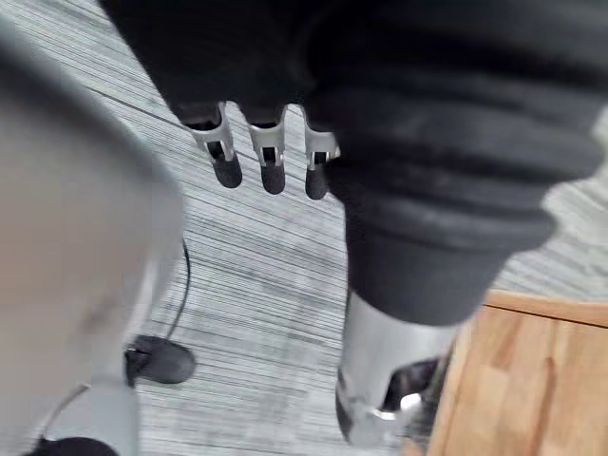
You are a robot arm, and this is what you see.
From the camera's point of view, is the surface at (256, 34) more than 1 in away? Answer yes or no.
Yes.
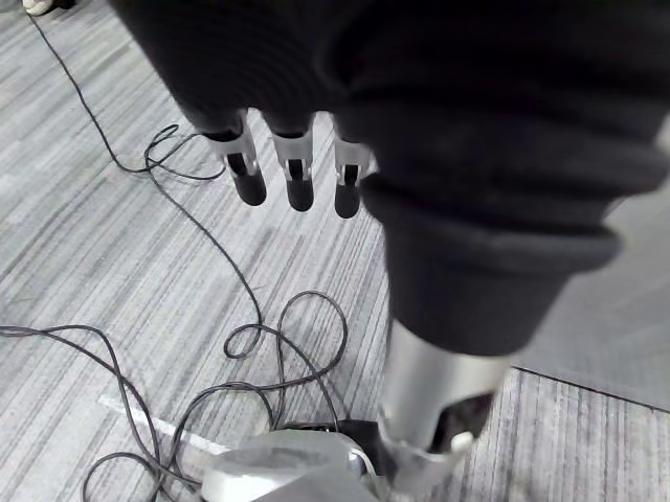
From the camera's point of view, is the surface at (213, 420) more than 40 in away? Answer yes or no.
No.
